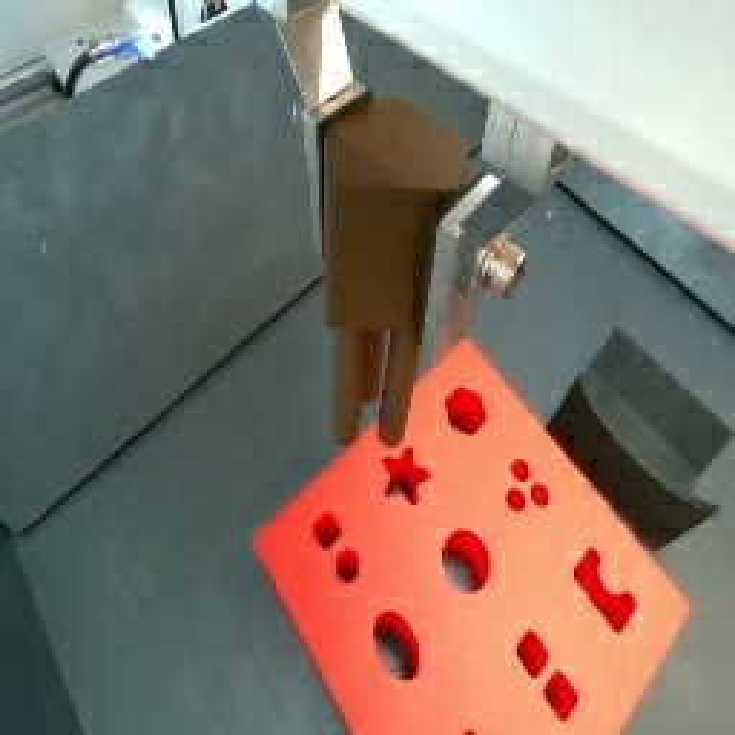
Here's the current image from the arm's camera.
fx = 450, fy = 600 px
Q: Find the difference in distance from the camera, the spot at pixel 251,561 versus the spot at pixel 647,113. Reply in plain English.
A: by 31.0 centimetres
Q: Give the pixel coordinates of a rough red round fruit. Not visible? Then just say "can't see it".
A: can't see it
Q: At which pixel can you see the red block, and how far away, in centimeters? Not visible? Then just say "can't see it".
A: 475,575, 35.3 centimetres
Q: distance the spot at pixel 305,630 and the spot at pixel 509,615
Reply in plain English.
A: Looks like 14.2 centimetres.
